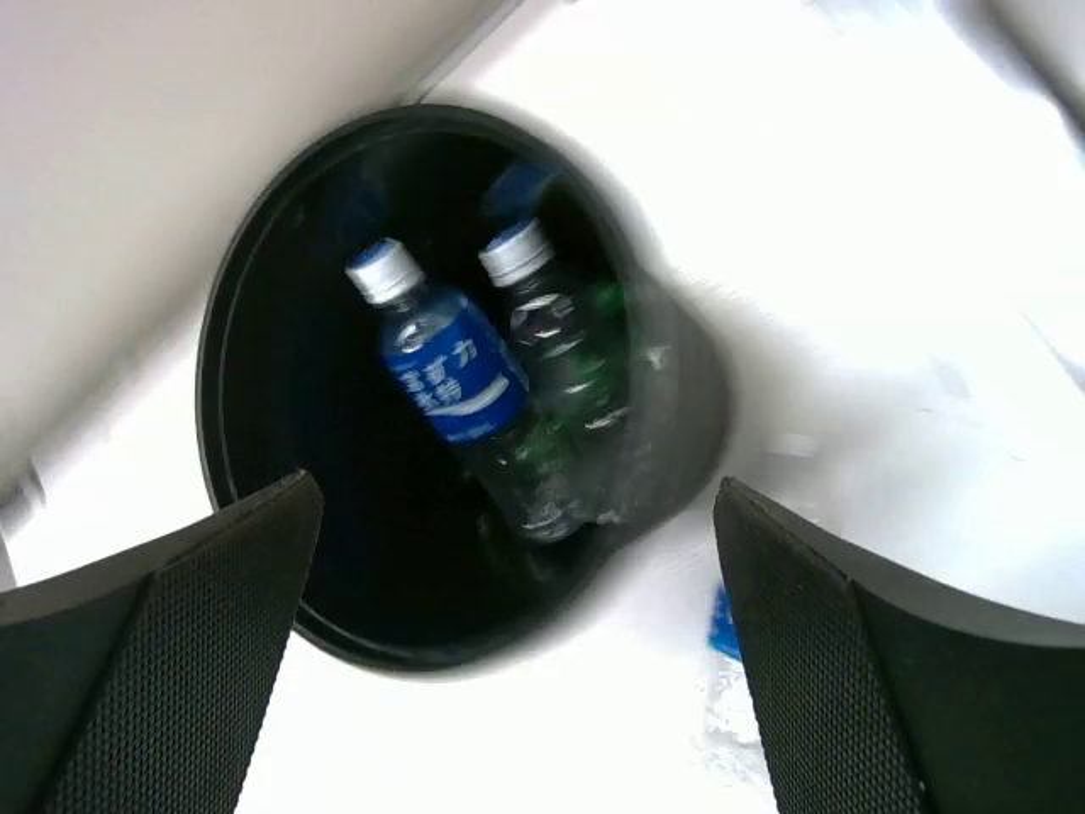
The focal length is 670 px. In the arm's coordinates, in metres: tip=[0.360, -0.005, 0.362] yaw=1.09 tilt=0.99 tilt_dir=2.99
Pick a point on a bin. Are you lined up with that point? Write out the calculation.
Bin: at (419, 584)
Spot straight below the gripper: (758, 455)
Error right in the picture ≈ -0.136 m
Error up in the picture ≈ -0.064 m
Picture right, in the arm's axes = (cos(yaw), sin(yaw)) = (cos(1.09), sin(1.09)) = (0.462, 0.887)
Picture up, in the arm's axes = (-sin(yaw), cos(yaw)) = (-0.887, 0.462)
Move = error right × picture right + error up × picture up = -0.136 × (0.462, 0.887) + (-0.064) × (-0.887, 0.462) = (-0.006, -0.150) m
Goal = tip + move = (0.360, -0.005) + (-0.006, -0.150) = (0.354, -0.155) m
Length of the move = √((-0.006)² + (-0.150)²) = 0.150 m
Lined up (within 0.02 m)? 0.150 ≥ 0.02, so no
